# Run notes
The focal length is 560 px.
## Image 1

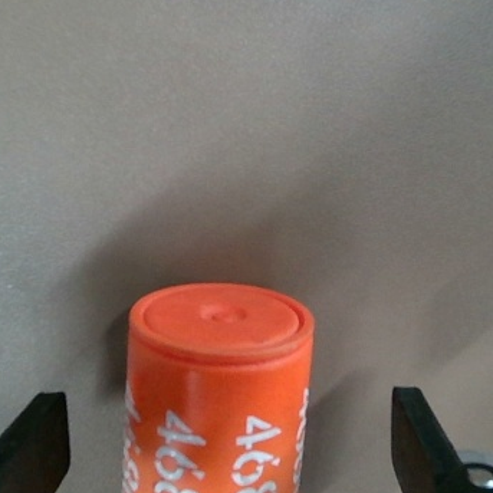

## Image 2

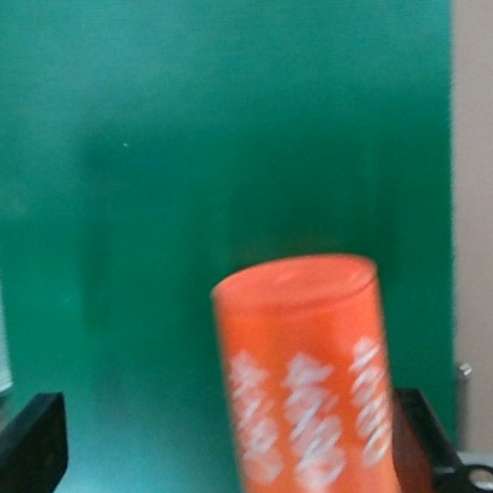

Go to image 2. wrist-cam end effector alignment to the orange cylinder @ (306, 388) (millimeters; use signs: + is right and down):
21, -11
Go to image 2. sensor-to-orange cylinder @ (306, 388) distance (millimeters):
149
